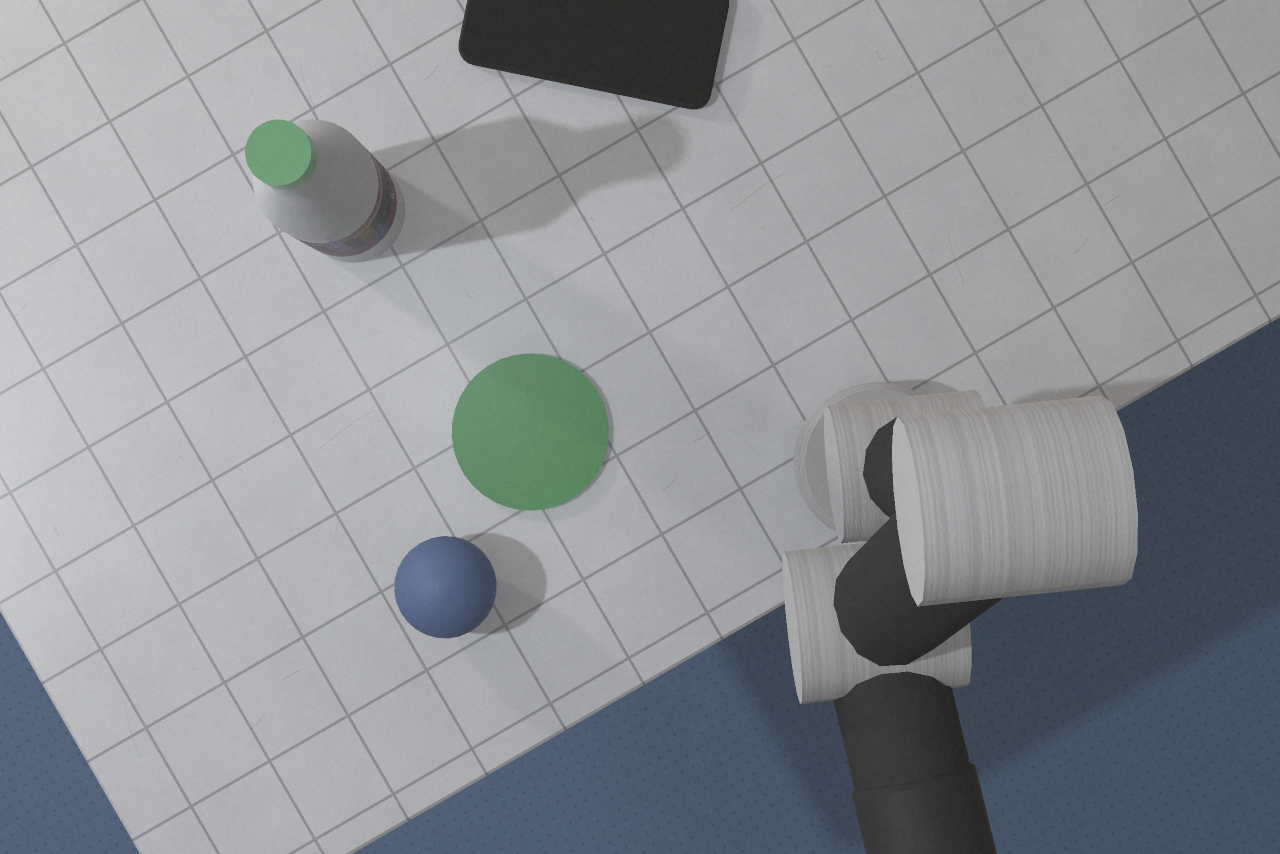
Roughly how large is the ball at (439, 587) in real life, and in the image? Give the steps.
Physical span ≈ 5.6 cm
Edges: (394, 587), (496, 587)
Apparent span = 496 - 394 = 102 px
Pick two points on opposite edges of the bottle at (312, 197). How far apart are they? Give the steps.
Physical span ≈ 5.8 cm
Edges: (281, 229), (363, 146)
Apparent span = sqrt((363 - 281)^2 + (229 - 146)^2) = 117 px
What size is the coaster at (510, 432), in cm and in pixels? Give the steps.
Physical span ≈ 8.9 cm
Edges: (452, 432), (608, 432)
Apparent span = 608 - 452 = 156 px
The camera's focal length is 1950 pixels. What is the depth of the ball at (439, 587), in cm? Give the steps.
Distance from the camera = focal length * physical span / apparent span = 1950 * 5.6 / 102 = 107.1 cm
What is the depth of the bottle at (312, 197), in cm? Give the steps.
Distance from the camera = focal length * physical span / apparent span = 1950 * 5.8 / 117 = 96.7 cm
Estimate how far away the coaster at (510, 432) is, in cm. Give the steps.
Distance from the camera = focal length * physical span / apparent span = 1950 * 8.9 / 156 = 111.2 cm
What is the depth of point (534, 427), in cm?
111.2
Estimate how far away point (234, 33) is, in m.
1.117
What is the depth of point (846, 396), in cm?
108.1
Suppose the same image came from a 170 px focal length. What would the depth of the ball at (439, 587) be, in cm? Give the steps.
Distance from the camera = focal length * physical span / apparent span = 170 * 5.6 / 102 = 9.3 cm
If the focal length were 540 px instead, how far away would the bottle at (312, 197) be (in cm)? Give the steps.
Distance from the camera = focal length * physical span / apparent span = 540 * 5.8 / 117 = 26.8 cm
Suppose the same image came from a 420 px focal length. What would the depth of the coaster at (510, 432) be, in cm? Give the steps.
Distance from the camera = focal length * physical span / apparent span = 420 * 8.9 / 156 = 24.0 cm
